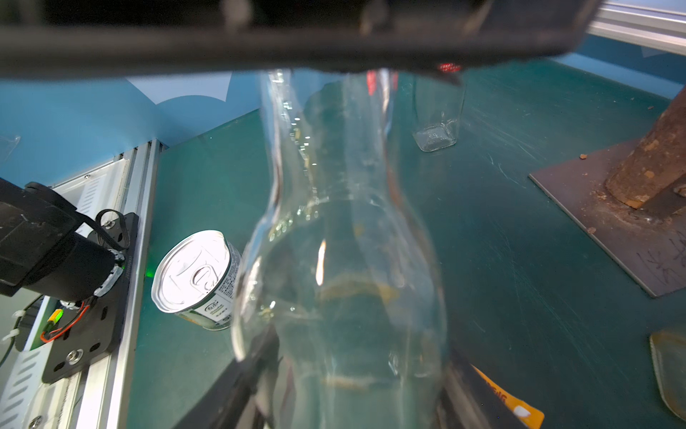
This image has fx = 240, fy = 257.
distance camera point (623, 311)
Report lengths in centimeters. Digits only.
=> 20.1
Let me check the distance from point (623, 311) to the table near (520, 259). Report lengths in centimeters. Digits only.
=> 7.7
Please report the distance between the lens and the table near (520, 259). Report lengths in centimeters. Digits only.
=> 24.3
